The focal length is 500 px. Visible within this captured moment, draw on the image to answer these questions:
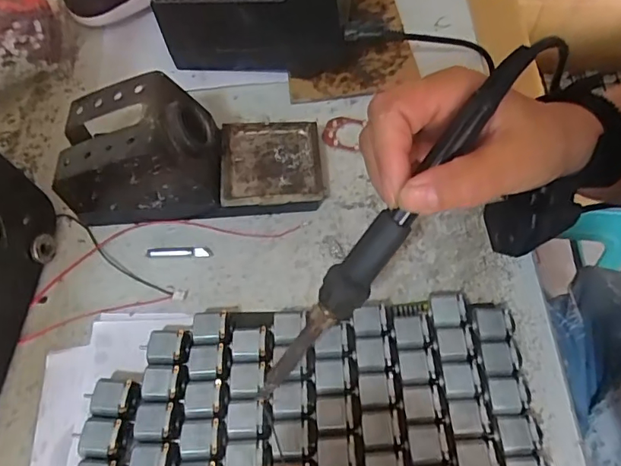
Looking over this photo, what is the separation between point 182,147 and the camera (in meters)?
0.30

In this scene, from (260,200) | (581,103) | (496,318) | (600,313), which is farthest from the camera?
(600,313)

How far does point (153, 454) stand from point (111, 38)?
0.34 m

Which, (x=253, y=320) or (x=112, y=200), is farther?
(x=112, y=200)

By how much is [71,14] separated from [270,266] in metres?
0.30

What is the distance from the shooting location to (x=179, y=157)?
302 millimetres

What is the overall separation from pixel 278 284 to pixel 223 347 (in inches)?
2.22

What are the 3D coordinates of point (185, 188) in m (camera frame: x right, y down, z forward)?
(-0.088, -0.032, 0.356)

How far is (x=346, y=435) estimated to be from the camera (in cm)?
26.6

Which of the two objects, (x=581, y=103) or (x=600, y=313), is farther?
(x=600, y=313)

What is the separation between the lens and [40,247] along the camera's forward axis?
323 mm

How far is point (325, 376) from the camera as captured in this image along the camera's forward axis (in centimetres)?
28.0

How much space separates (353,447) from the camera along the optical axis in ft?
0.86

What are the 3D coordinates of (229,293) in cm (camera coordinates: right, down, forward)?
(-5.1, 3.8, 32.2)

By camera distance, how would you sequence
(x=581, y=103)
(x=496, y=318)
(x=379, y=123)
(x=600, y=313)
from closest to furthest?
(x=379, y=123) → (x=581, y=103) → (x=496, y=318) → (x=600, y=313)

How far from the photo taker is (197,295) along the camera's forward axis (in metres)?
0.32

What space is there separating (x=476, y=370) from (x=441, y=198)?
11.6 centimetres

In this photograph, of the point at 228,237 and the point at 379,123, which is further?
the point at 228,237

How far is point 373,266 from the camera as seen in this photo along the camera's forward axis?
0.770 feet

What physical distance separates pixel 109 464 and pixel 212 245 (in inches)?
5.41

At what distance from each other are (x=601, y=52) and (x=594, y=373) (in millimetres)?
585

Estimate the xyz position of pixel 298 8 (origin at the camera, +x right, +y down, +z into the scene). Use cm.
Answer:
(-0.9, -16.1, 35.3)

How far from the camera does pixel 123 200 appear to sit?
356mm
